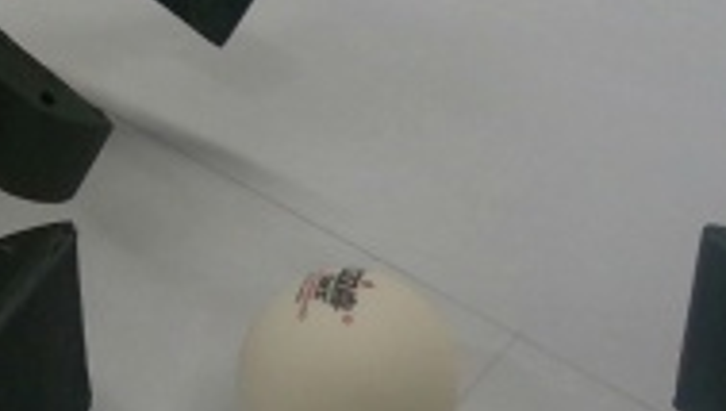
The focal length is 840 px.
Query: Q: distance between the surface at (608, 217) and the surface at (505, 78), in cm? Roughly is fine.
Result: 6 centimeters
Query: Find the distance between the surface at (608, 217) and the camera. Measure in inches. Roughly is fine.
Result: 8 inches
